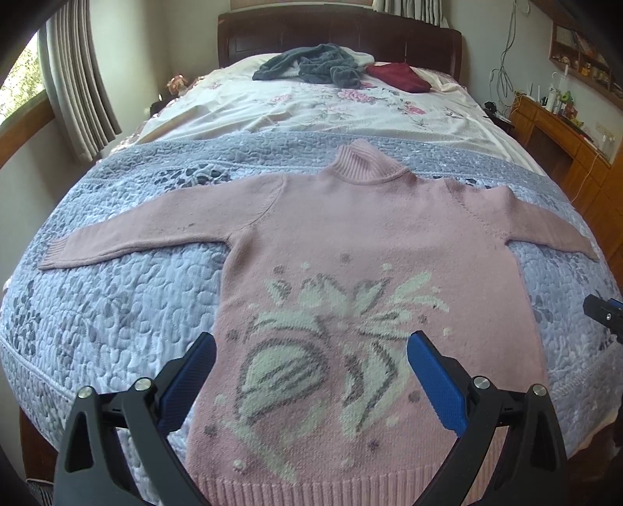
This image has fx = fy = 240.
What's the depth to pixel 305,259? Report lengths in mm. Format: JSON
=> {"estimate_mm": 301}
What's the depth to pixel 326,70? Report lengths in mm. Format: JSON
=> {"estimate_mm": 856}
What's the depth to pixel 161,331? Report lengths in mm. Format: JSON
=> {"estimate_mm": 229}
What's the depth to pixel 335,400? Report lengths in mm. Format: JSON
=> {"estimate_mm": 197}
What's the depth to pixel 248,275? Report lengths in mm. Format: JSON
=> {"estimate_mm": 281}
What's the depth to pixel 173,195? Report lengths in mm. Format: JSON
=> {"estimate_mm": 374}
